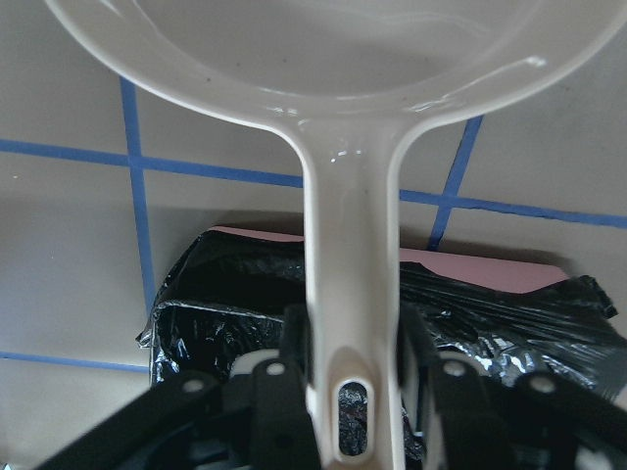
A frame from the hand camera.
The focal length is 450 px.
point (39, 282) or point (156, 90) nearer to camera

point (156, 90)

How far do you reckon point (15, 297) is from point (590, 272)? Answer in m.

0.484

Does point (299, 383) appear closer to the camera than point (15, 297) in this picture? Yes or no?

Yes.

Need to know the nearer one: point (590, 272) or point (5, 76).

point (5, 76)

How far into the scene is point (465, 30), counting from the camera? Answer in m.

0.193

